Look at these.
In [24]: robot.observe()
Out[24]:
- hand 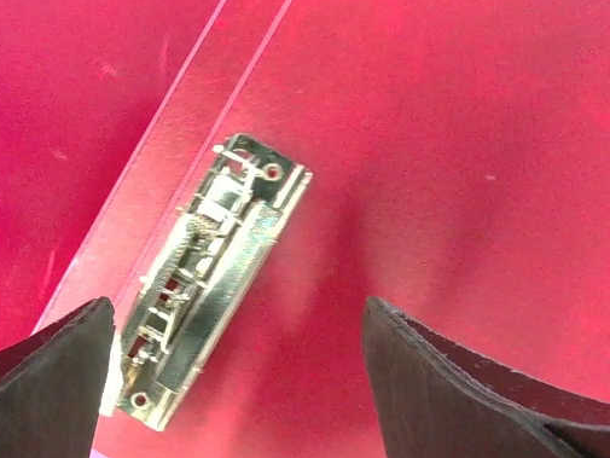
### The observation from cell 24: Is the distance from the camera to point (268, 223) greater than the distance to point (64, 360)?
yes

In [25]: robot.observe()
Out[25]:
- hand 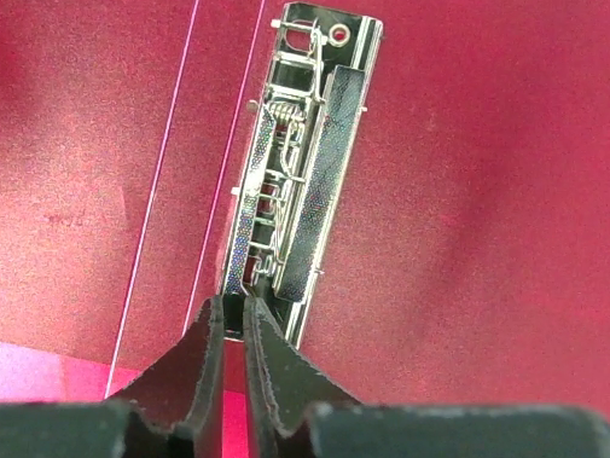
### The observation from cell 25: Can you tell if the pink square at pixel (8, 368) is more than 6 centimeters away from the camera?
yes

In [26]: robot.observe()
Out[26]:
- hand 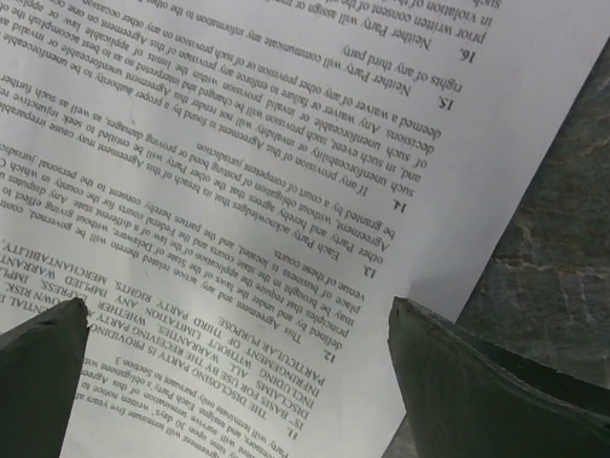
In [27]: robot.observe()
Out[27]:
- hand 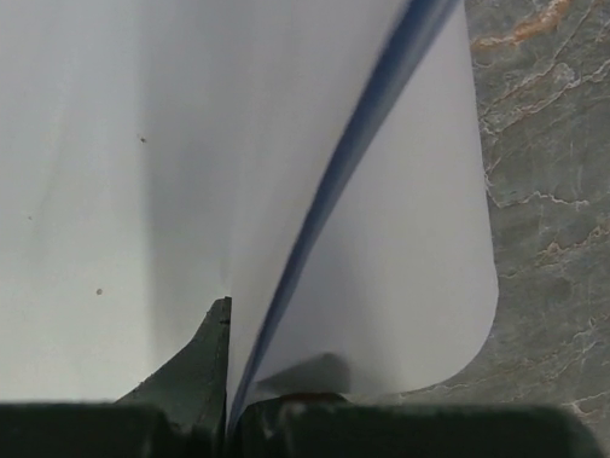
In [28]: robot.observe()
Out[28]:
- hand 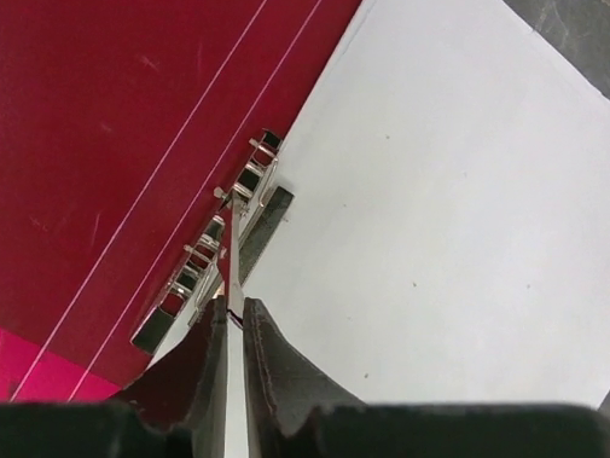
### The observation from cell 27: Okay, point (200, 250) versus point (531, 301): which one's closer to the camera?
point (200, 250)

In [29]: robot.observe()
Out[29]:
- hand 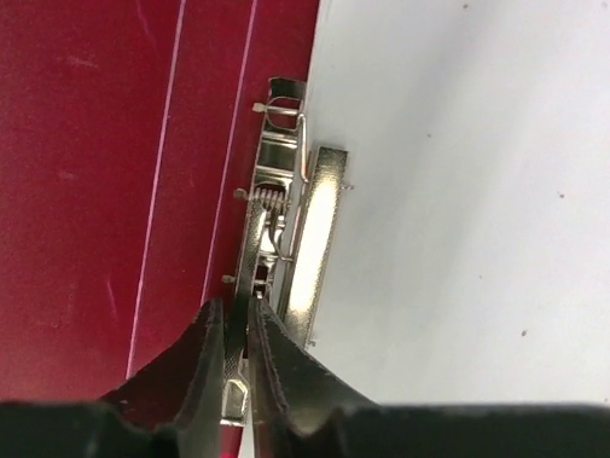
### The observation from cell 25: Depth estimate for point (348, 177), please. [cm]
15.8

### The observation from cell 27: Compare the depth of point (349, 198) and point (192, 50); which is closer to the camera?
point (192, 50)

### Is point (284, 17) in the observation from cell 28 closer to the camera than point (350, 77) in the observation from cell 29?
no

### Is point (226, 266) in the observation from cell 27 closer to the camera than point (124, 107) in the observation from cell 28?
yes

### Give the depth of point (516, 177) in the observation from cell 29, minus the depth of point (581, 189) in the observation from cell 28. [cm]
-11.2

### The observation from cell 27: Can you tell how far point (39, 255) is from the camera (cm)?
14.5

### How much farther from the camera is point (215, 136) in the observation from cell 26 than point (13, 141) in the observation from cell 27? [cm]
3.1

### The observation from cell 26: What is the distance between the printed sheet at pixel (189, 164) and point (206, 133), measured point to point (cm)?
1.2

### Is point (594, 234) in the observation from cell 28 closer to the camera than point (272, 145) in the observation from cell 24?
no

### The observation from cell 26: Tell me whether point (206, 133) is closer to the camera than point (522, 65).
no

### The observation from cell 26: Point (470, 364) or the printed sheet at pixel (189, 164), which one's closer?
point (470, 364)

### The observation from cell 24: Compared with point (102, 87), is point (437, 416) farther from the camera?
no

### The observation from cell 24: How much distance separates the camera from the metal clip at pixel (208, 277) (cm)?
16.9

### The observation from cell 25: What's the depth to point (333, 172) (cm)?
15.5

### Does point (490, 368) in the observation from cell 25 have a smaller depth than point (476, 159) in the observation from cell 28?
yes

